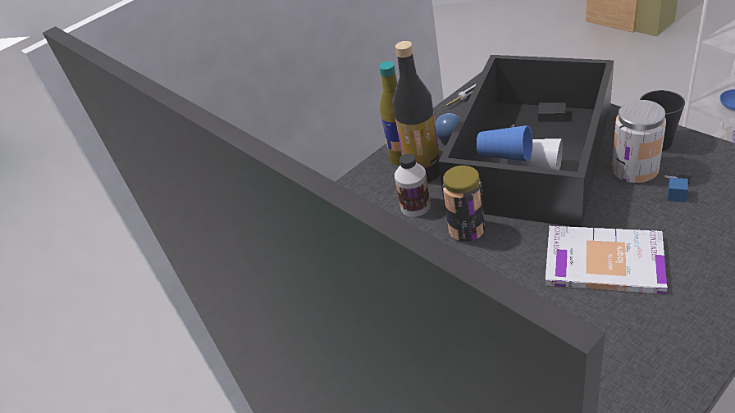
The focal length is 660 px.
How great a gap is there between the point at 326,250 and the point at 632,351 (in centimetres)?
61.7

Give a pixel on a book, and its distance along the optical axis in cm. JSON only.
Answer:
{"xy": [606, 259], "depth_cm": 111.7}

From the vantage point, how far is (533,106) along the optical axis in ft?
4.892

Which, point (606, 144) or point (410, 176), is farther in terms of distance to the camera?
point (606, 144)

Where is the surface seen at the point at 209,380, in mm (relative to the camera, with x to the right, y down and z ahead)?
(-541, 597, 2258)

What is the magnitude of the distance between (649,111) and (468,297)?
0.887m

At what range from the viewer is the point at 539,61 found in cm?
141.5

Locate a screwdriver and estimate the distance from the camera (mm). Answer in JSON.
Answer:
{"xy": [463, 94], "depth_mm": 1549}

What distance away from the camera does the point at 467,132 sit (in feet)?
4.348

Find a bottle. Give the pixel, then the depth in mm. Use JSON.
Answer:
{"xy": [412, 187], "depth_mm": 1248}

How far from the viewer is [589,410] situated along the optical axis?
0.444 metres

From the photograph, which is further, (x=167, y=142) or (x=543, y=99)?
(x=543, y=99)

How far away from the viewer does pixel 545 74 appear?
4.694 feet

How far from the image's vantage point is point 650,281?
1067 millimetres

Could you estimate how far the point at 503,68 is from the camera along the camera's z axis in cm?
146.1

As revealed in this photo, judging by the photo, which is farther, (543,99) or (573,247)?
(543,99)

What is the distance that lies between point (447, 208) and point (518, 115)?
405 mm

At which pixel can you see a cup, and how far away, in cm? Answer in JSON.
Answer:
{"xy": [506, 143], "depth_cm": 124.6}

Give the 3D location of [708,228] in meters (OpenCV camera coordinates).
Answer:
(0.593, 0.038, 1.146)

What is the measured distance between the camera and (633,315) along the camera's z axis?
1.042m

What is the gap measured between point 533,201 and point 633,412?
0.411 metres
